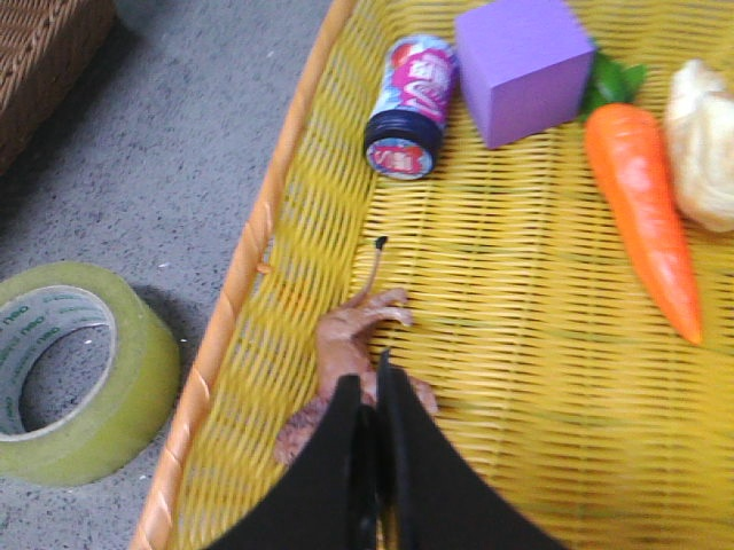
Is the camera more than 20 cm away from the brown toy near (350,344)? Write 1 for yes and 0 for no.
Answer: 1
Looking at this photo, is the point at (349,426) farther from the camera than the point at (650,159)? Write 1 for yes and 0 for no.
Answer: 0
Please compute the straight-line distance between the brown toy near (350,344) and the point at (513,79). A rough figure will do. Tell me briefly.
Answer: Around 17 cm, point to point.
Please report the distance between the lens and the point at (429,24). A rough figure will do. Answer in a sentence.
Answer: I'd estimate 38 cm.
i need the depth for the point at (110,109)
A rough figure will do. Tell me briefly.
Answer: 43 cm from the camera.
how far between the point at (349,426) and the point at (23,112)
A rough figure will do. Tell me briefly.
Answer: Somewhere around 39 cm.
